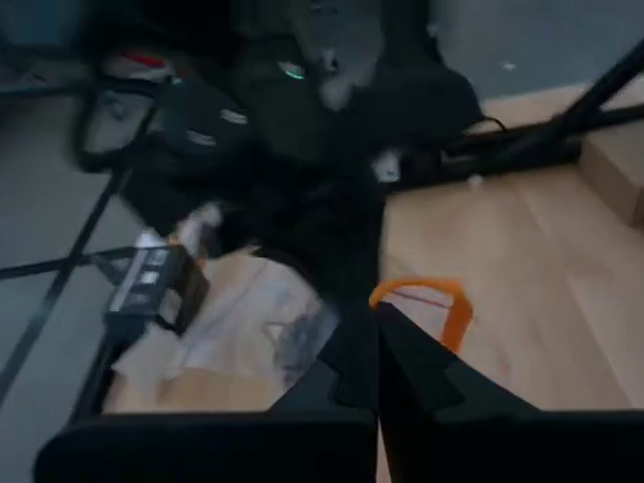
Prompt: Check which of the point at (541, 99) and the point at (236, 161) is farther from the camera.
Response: the point at (541, 99)

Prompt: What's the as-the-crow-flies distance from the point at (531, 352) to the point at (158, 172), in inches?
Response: 13.3 inches

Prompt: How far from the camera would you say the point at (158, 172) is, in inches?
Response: 7.4 inches

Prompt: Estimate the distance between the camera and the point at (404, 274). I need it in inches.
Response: 18.4 inches

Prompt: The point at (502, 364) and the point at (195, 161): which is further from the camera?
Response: the point at (502, 364)

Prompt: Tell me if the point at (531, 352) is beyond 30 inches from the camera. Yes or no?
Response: no

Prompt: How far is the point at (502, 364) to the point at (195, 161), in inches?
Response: 12.5 inches

